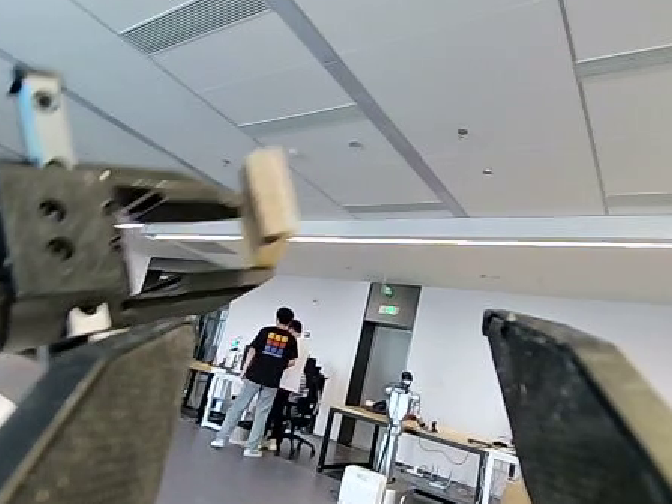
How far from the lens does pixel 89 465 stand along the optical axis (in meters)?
0.062

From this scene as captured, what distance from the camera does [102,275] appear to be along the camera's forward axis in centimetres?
15.8

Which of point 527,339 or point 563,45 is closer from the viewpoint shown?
point 527,339

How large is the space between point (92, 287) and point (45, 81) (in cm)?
7.5

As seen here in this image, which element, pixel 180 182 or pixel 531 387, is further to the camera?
pixel 180 182

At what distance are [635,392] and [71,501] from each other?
3.03 inches

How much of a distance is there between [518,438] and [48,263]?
0.146 meters

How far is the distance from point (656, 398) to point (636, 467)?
0.011 metres

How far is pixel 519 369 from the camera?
3.17 inches

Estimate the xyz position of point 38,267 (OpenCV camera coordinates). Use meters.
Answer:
(-0.094, 0.005, 0.148)

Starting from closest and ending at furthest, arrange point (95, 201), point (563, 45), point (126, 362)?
point (126, 362), point (95, 201), point (563, 45)

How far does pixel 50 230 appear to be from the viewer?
15.2cm

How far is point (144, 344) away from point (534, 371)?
0.217ft

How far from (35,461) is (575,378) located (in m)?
0.072

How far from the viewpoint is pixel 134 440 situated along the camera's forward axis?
0.073m

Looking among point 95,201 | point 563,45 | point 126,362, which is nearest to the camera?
point 126,362

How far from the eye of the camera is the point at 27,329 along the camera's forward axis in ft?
0.496

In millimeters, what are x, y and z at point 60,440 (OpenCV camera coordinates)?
(-35, 24, 58)

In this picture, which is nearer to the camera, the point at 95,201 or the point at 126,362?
the point at 126,362

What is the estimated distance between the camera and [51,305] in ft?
0.494

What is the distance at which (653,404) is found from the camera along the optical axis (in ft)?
0.193

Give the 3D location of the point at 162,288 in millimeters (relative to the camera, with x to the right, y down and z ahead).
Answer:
(-66, 14, 177)

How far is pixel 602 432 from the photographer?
2.33 inches
